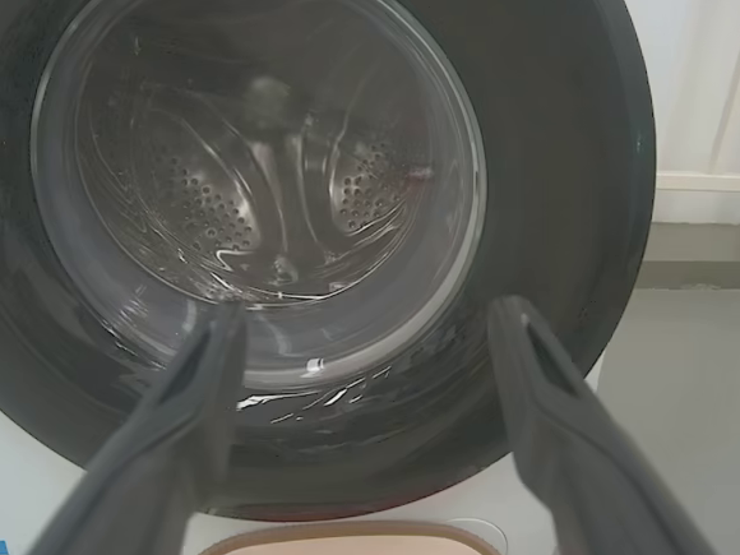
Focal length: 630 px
Prompt: Which sits in front relative to the camera, point (670, 336) or point (299, 296)?
Response: point (299, 296)

Prompt: From point (262, 308), how far is point (337, 468) in cm?
Response: 14.5 centimeters

Prompt: depth of point (262, 308)
Measure in cm.
Response: 52.2 centimeters

Prompt: Give me the range from the camera to point (426, 92). Measure in cm.
Response: 44.0 centimeters

Prompt: Checking: how far is point (299, 296) from point (532, 197) in cm?
Response: 21.1 centimeters

Prompt: Camera-wise, point (532, 197) or point (371, 355), which is closer?
Response: point (532, 197)

Prompt: From the camera, how far is point (337, 468) in cm?
Response: 50.0 centimeters

Prompt: Estimate the true distance between point (670, 336) and point (426, 92). Measure in cm.
Response: 115.7 centimeters

